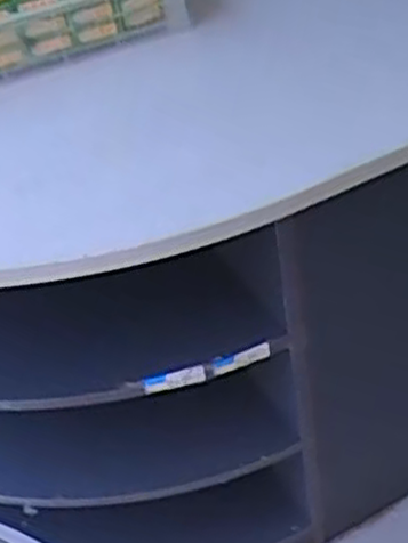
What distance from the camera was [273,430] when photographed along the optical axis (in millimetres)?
1310

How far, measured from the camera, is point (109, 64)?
1.302 m

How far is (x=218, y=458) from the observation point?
1350 millimetres

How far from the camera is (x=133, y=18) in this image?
1.280m

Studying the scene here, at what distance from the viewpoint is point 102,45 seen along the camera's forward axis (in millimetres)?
1281

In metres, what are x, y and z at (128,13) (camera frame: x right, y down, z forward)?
(-0.107, -0.374, 1.273)

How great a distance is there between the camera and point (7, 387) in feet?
4.321

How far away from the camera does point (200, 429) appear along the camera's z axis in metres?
1.323

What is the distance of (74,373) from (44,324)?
9.7 centimetres

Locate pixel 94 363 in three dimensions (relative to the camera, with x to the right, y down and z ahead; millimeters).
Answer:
(-165, 142, 1302)

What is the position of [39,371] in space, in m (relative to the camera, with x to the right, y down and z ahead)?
(-0.249, 0.154, 1.309)

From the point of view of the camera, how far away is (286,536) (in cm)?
148.5

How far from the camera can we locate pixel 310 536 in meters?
1.483
